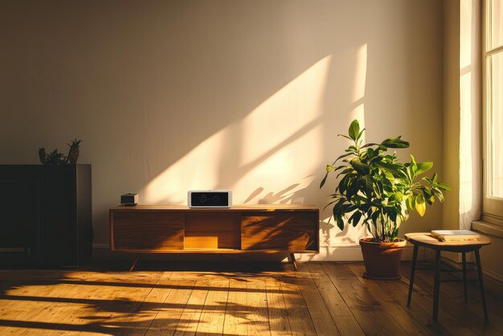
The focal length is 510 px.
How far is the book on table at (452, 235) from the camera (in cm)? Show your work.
Endpoints: (431, 235), (480, 235)
True span ≈ 27.1 cm
Apparent span = 480 − 431 = 49 px
Distance from the camera = focal length × true span / apparent span = 510 × 27.1 / 49 = 282.1 cm
